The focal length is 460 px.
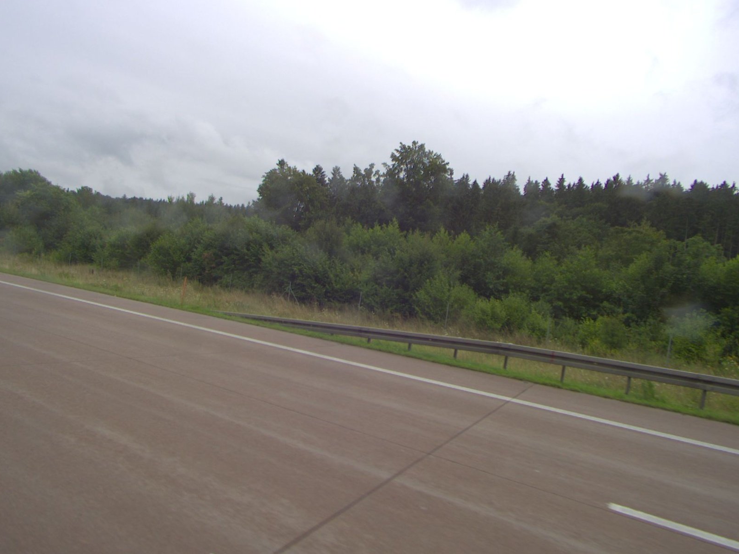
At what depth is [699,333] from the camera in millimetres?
22928

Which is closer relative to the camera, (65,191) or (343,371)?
(343,371)

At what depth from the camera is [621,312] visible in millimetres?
29140

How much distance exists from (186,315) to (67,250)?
4133 centimetres

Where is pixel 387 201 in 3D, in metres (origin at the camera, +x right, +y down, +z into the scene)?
(2.37, -9.86, 62.17)

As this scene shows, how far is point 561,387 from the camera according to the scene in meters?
10.4

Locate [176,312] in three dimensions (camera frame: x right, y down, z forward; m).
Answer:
(-6.61, 1.17, 15.25)

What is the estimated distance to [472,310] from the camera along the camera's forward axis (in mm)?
29491

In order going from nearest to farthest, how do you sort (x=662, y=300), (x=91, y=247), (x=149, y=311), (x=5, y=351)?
1. (x=5, y=351)
2. (x=149, y=311)
3. (x=662, y=300)
4. (x=91, y=247)

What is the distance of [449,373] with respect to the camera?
10.1 meters

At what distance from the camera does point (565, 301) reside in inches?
1244

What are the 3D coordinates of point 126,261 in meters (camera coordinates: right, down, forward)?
(-23.85, -1.44, 43.72)

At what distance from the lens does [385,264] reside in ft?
96.5

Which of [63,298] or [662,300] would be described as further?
[662,300]

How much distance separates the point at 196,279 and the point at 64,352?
105 feet

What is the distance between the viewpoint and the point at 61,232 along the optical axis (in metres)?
56.9

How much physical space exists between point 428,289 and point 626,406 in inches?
702

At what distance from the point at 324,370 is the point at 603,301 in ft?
95.3

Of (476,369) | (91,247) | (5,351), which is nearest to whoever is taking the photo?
(5,351)

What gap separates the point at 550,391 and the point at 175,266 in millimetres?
34079

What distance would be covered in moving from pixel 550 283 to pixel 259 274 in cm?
2069

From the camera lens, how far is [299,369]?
8.07 m

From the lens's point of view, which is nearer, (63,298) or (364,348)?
(364,348)
